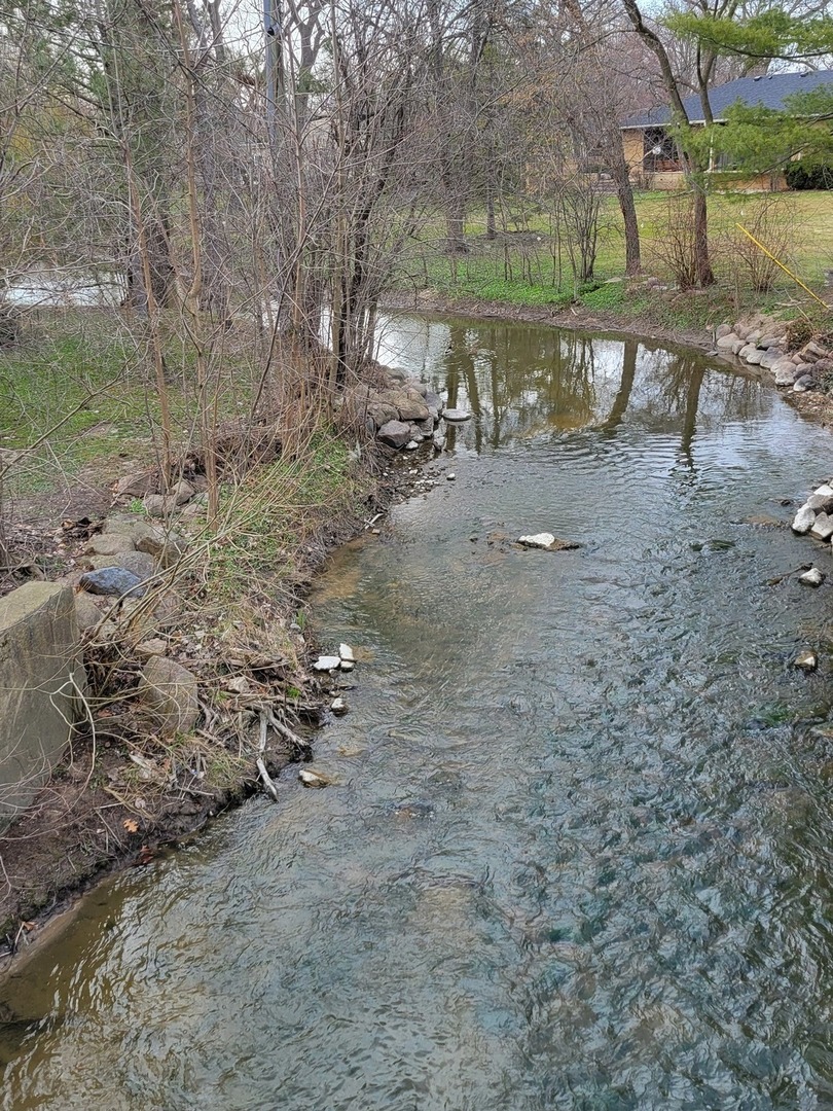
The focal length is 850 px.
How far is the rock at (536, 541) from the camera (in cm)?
835.2
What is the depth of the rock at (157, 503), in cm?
768.0
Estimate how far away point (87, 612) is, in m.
5.359
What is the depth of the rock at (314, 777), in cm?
517.6
